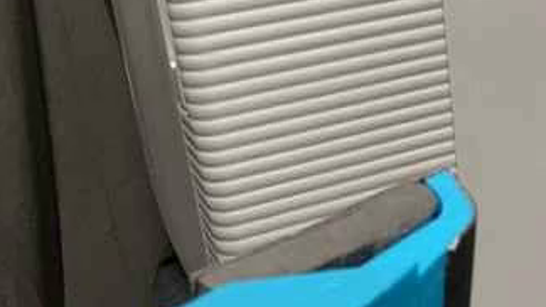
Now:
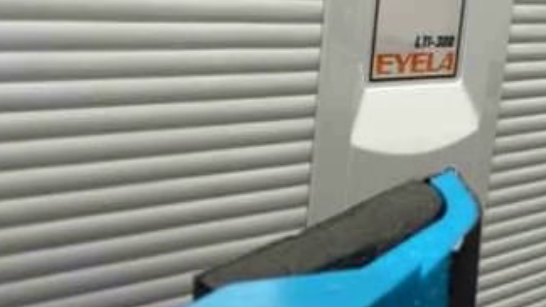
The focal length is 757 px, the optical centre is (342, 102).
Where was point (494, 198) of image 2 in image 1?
out of view
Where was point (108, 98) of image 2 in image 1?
out of view
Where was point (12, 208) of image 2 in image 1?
[258, 30]
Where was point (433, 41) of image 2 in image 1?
out of view
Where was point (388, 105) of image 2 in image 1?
out of view
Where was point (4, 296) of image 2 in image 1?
[261, 83]
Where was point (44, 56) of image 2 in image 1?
out of view
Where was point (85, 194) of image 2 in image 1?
[296, 20]
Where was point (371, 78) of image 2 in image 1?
out of view
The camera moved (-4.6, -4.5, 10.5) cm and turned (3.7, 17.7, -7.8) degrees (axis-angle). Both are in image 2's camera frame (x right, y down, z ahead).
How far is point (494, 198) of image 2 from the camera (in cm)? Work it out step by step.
Same point in image 1: out of view, so can't triangulate
Estimated depth ≈ 27.6 cm
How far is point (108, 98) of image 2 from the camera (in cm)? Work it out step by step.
Same point in image 1: out of view, so can't triangulate
Estimated depth ≈ 18.2 cm
